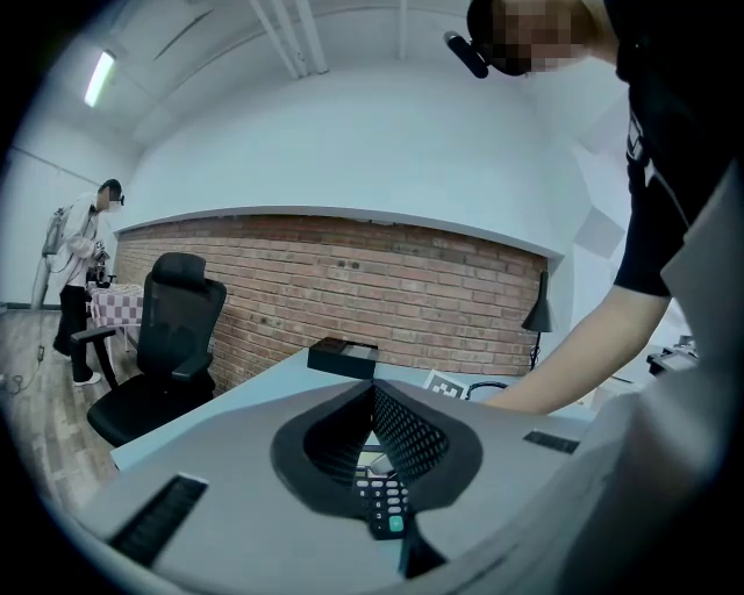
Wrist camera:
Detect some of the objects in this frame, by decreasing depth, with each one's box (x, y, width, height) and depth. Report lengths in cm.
1. black box: [307, 337, 72, 42], 60.1 cm
2. white marker card: [423, 370, 45, 29], 24.5 cm

